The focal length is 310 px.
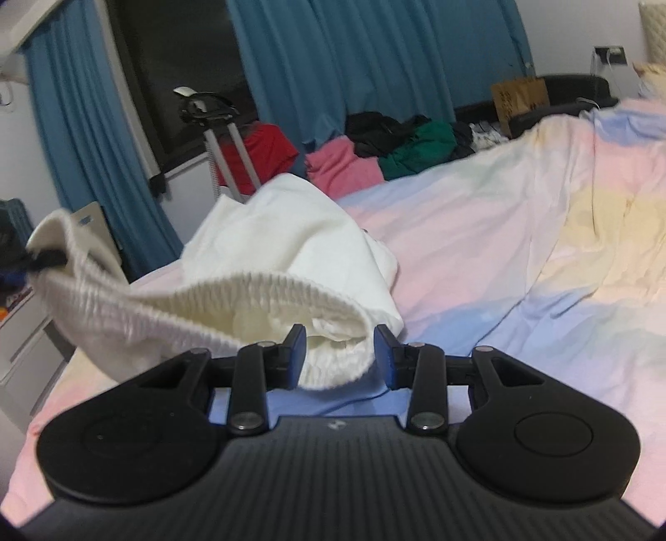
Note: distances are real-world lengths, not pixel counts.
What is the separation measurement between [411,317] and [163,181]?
1.835m

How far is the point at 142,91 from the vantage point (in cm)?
147.2

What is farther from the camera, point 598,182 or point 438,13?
point 438,13

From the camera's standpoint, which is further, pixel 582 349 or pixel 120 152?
pixel 120 152

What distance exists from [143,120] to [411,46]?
5.424ft

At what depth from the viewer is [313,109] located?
144.5 cm

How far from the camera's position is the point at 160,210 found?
1.681 m

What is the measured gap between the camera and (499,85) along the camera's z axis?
3.793ft

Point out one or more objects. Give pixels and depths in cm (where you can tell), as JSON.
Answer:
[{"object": "white garment", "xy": [287, 233]}, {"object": "bed", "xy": [541, 233], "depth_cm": 32.6}]

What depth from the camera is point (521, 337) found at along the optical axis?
22.8 cm

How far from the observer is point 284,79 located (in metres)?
1.363

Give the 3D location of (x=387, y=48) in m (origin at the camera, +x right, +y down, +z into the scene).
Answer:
(0.246, -1.094, 1.295)

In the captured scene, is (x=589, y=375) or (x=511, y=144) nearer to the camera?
(x=589, y=375)

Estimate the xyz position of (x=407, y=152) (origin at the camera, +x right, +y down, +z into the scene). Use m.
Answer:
(0.267, -0.435, 1.140)

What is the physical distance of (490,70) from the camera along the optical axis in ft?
4.256

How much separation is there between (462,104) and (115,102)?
2.021 metres

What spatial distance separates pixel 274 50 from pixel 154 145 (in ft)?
3.184

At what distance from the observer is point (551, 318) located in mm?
230
